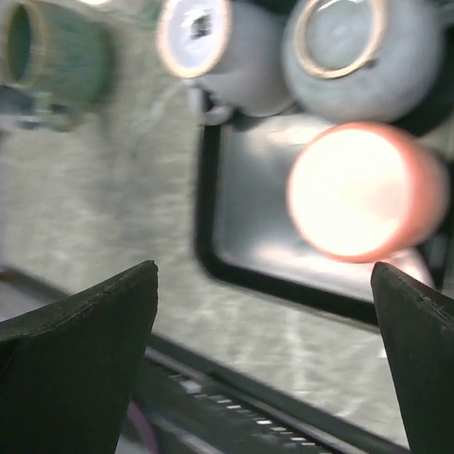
### Would the NumPy slice img[:, :img.shape[1] // 2] include the green mug at [55, 59]?
yes

### To extend this photo's scene beyond the green mug at [55, 59], continuing away from the gripper, should I add canvas on the left or right edge?
left

